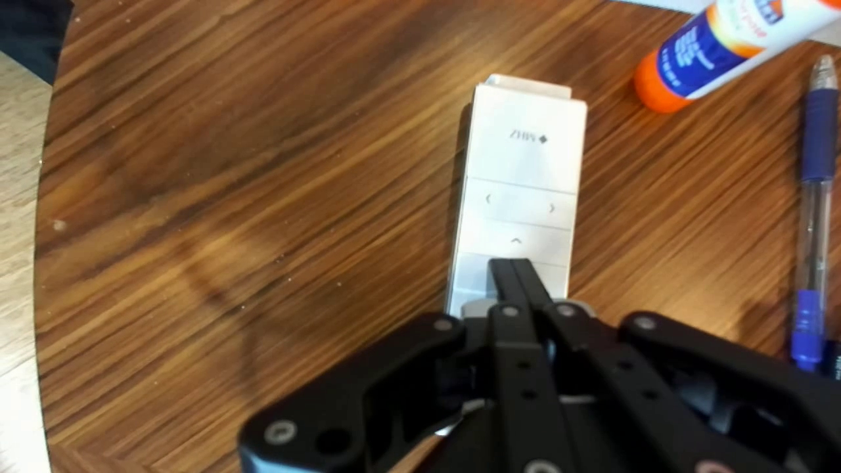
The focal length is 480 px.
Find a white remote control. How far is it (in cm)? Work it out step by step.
Pixel: (525, 157)
Opposite edges: (456, 193), (576, 206)
Apparent size = sqrt((576 - 456)**2 + (206 - 193)**2) = 121 px
Physical size ~ 4.6 cm
Depth = focal length * physical size / apparent size = 480 * 4.6 / 121 = 18.2 cm
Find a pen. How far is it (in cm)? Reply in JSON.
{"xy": [815, 216], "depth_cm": 20.5}
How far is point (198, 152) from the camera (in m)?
0.181
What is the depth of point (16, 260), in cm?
104.4
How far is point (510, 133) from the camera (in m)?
0.182
